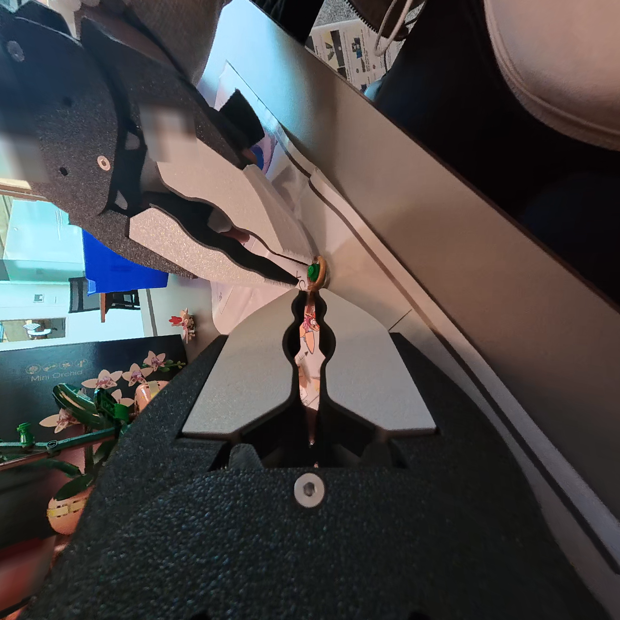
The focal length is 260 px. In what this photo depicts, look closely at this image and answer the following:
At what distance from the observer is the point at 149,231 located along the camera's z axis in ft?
0.45

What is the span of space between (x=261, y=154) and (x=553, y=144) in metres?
0.18

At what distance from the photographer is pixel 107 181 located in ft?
0.40

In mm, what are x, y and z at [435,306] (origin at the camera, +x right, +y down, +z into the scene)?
(48, -1, 99)

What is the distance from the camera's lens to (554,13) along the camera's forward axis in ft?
0.35

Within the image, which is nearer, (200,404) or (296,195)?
(200,404)

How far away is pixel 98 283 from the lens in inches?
14.50

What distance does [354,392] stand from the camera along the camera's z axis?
73mm

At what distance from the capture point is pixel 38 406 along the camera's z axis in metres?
0.28

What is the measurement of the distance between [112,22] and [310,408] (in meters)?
0.21

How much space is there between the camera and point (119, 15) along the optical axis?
117mm

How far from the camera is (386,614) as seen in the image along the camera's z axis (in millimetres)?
37

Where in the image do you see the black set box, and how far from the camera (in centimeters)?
(90, 362), 32.4 centimeters

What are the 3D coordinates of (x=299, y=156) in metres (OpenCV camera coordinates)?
(-0.007, -0.094, 0.160)

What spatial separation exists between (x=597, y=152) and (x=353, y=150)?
134 millimetres

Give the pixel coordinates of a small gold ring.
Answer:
(318, 273)

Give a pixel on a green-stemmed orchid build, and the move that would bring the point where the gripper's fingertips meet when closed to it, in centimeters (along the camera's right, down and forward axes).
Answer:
(82, 407), offset (-23.2, 10.8, 12.1)

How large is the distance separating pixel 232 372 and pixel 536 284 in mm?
94

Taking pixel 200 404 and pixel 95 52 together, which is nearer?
pixel 200 404

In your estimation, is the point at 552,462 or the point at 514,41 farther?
the point at 514,41
